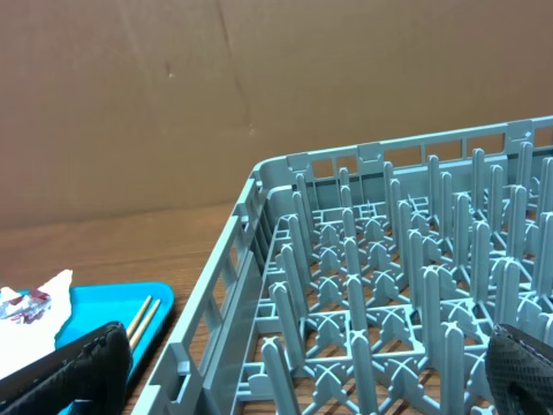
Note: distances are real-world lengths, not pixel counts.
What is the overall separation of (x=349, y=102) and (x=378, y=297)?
32.0 centimetres

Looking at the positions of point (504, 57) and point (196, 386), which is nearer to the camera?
point (196, 386)

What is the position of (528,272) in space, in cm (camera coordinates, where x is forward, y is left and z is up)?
(33.4, -23.9, -6.2)

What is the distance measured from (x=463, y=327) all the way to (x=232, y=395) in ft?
0.62

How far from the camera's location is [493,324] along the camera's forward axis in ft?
0.93

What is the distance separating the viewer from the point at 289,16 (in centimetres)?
51.9

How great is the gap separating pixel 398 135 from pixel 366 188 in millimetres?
146

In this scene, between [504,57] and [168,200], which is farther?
[168,200]

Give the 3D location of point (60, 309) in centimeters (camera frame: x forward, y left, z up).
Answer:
(44.8, 24.7, -11.7)

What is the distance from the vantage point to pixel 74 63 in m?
0.60

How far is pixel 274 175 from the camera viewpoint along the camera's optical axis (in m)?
0.50

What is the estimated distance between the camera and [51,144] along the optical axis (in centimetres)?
68.0

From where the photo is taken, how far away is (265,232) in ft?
1.52

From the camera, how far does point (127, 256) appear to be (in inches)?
22.43

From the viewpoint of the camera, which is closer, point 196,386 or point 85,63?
point 196,386

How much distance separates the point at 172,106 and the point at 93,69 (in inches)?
5.13

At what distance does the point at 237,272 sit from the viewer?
343mm

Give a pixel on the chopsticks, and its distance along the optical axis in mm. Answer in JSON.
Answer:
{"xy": [136, 319], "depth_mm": 413}
